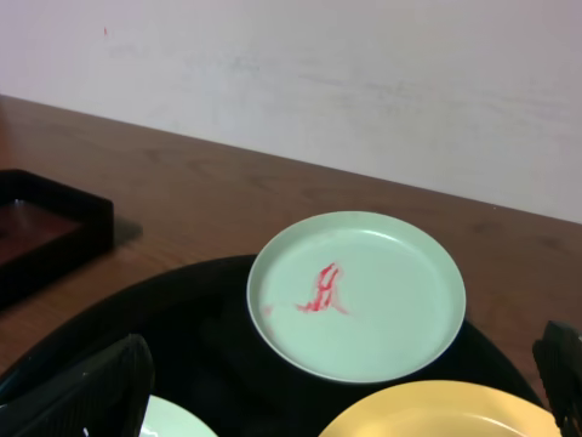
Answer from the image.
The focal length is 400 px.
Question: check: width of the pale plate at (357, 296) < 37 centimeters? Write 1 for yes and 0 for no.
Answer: 1

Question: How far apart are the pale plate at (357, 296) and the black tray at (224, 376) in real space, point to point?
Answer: approximately 13 centimeters

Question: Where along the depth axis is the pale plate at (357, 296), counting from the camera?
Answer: approximately 35 centimeters

